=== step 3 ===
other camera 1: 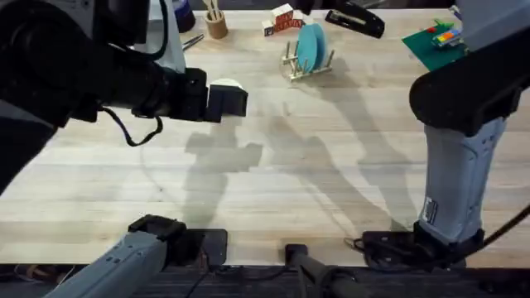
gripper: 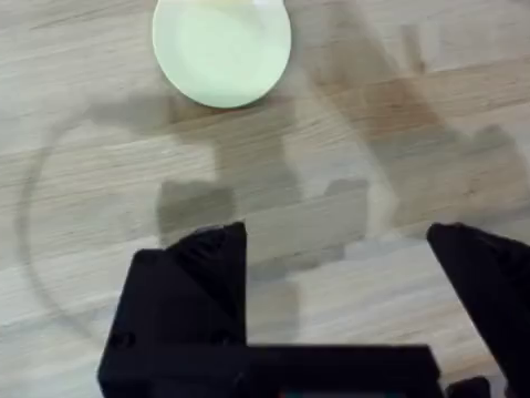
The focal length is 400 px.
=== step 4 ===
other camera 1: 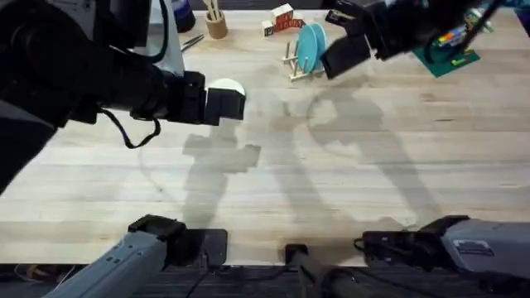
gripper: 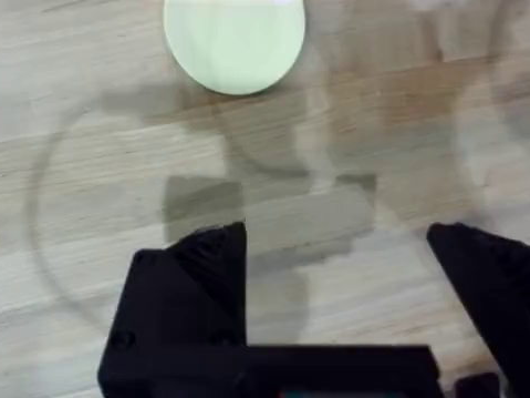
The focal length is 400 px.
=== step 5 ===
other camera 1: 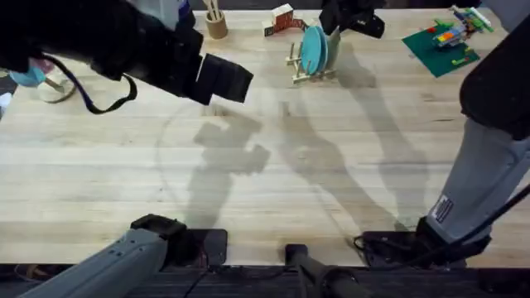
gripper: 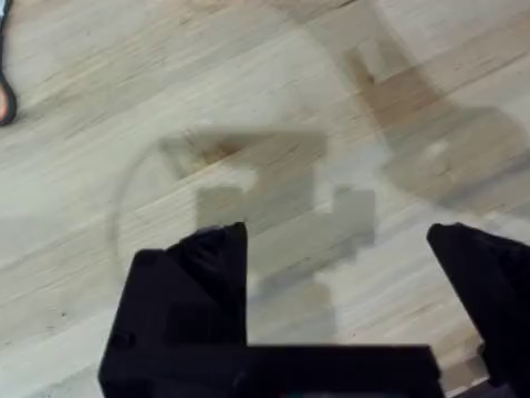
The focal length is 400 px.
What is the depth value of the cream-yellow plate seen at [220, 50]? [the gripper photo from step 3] 337 millimetres
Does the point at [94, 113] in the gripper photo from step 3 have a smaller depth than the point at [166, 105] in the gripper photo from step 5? Yep
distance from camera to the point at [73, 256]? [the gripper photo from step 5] 426 millimetres
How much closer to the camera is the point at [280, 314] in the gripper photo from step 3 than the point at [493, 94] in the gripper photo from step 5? 72 millimetres
